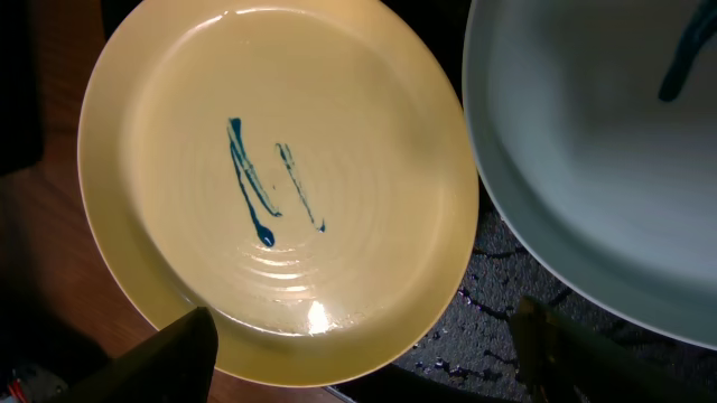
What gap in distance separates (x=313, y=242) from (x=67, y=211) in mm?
214

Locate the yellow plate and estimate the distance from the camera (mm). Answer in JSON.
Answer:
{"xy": [269, 178], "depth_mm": 174}

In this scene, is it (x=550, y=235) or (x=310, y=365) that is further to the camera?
(x=310, y=365)

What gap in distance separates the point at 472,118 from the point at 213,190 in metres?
0.13

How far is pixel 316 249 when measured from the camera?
17.7 cm

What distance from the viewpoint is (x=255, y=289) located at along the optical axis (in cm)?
19.1

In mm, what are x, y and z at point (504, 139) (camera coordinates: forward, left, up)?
(133, -55, 22)

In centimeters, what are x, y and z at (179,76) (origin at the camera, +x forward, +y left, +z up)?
(16.8, 8.2, 5.7)

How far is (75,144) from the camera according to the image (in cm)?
24.1

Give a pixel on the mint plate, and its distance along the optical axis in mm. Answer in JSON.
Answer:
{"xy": [606, 146], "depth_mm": 128}

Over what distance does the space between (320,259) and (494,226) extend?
0.08 meters

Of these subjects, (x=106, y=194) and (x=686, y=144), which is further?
(x=106, y=194)

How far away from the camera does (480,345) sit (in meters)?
0.17

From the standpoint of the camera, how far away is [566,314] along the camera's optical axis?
155 millimetres

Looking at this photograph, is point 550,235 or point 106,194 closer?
point 550,235

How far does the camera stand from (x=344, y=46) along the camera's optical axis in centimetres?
14.7

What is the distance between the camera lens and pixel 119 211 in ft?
0.61

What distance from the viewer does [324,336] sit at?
18.5 centimetres
